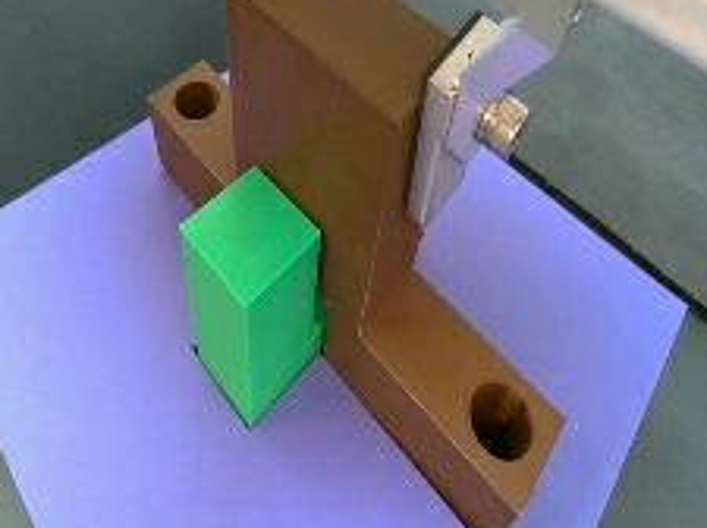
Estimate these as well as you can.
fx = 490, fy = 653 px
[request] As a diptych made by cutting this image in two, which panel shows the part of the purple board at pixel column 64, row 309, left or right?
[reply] Left
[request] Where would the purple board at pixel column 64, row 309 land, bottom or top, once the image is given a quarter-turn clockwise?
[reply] Top
